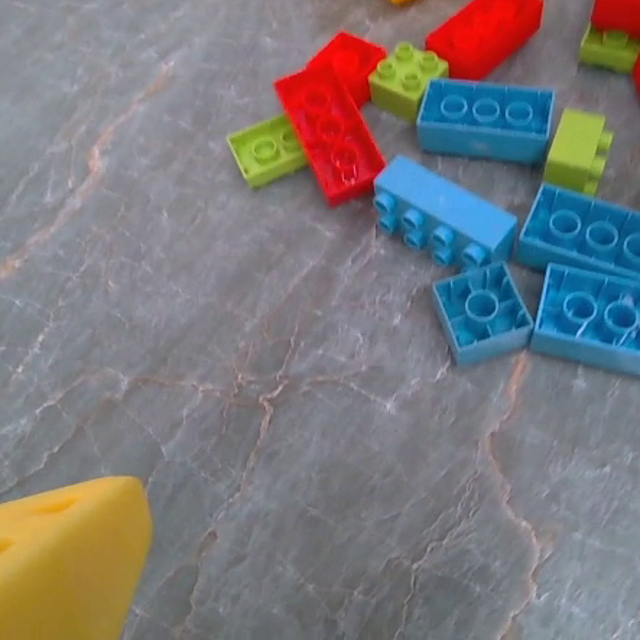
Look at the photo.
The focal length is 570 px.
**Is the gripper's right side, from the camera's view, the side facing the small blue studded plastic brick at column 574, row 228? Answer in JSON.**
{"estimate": "yes"}

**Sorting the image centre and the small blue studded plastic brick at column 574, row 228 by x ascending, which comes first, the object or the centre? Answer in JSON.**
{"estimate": "the centre"}

